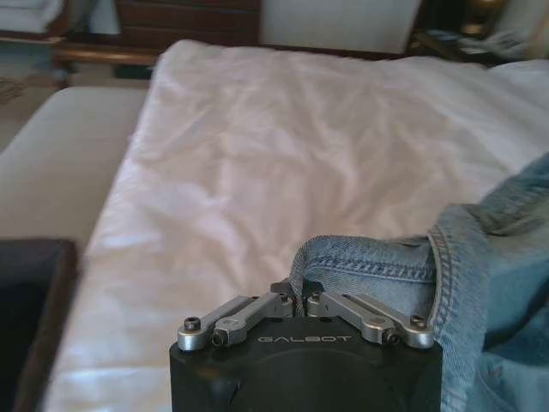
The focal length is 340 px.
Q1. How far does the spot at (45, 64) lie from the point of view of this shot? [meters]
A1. I'd estimate 2.615 meters.

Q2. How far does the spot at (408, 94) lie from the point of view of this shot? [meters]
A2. I'd estimate 1.386 meters.

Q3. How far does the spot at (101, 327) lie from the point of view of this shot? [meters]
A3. I'd estimate 0.474 meters.

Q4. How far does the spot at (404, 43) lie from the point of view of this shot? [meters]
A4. I'd estimate 3.558 meters.

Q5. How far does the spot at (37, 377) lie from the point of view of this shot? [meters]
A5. I'd estimate 0.412 meters.

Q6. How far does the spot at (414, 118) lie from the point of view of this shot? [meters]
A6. I'd estimate 1.188 meters.

